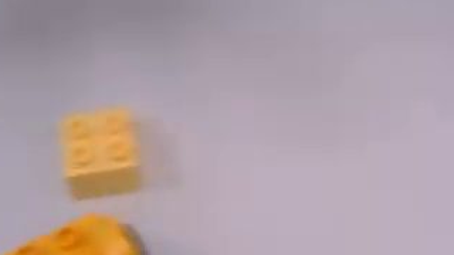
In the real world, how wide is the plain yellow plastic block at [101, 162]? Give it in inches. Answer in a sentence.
The width of the plain yellow plastic block at [101, 162] is 1.3in.
